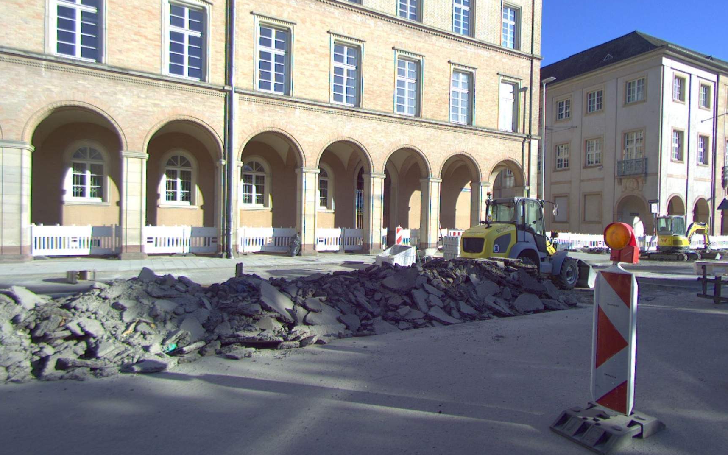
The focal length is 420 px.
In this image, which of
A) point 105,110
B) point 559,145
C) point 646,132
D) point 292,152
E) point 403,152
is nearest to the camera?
point 105,110

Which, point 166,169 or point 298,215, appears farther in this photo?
point 166,169

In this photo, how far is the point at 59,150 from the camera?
15.5 meters

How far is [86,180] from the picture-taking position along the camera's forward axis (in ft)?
52.9

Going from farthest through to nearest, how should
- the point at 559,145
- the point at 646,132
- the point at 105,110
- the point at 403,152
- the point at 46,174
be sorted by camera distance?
the point at 559,145 → the point at 646,132 → the point at 403,152 → the point at 46,174 → the point at 105,110

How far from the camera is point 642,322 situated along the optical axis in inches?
254

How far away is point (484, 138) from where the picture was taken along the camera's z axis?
68.5ft

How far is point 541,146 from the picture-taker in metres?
36.1

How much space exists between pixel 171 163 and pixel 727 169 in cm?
3954

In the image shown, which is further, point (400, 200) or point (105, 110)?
point (400, 200)

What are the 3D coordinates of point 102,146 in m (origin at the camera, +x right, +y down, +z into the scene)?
(-9.91, -2.94, 16.11)

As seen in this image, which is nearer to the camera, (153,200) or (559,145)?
(153,200)

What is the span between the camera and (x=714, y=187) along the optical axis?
31.1 metres

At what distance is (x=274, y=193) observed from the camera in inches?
763

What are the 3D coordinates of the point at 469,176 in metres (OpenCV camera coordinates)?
(5.41, -2.54, 21.27)

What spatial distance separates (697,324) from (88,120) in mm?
18920

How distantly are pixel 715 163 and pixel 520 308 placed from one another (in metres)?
34.2

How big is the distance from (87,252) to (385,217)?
13.5 m

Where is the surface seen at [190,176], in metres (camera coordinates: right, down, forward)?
(-7.27, -2.07, 17.75)

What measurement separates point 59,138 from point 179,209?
4.64 meters

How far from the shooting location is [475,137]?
20.7 m

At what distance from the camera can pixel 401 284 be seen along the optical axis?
7.24 meters

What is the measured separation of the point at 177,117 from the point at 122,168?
2500mm
